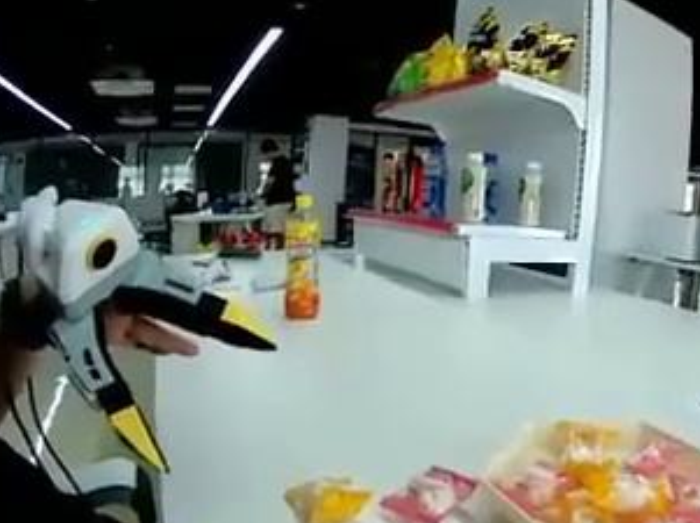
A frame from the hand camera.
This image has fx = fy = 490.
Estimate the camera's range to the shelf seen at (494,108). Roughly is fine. 127 cm
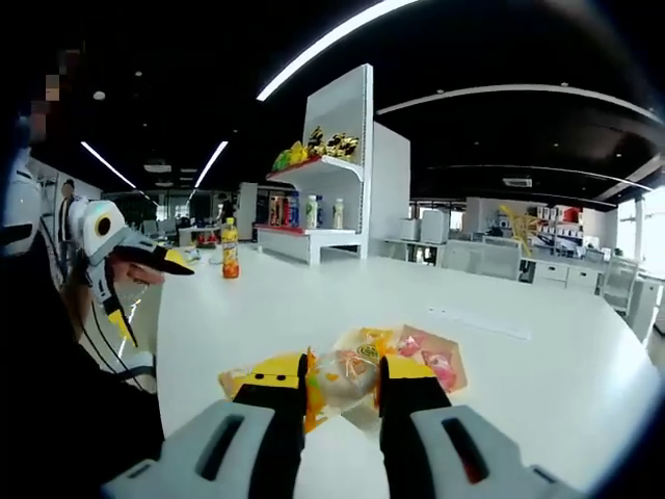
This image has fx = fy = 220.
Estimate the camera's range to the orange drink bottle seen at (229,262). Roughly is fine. 71 cm
